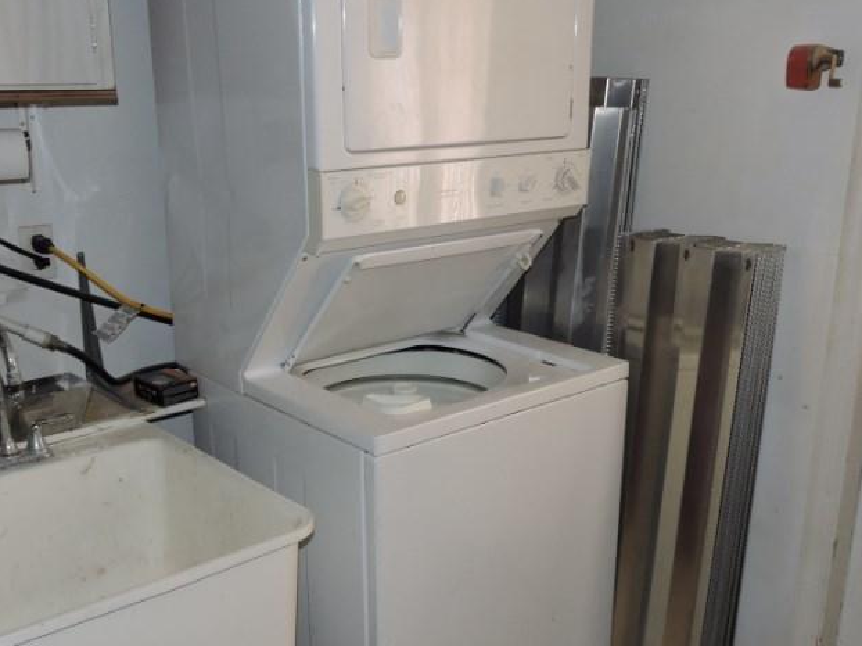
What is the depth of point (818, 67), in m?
1.837
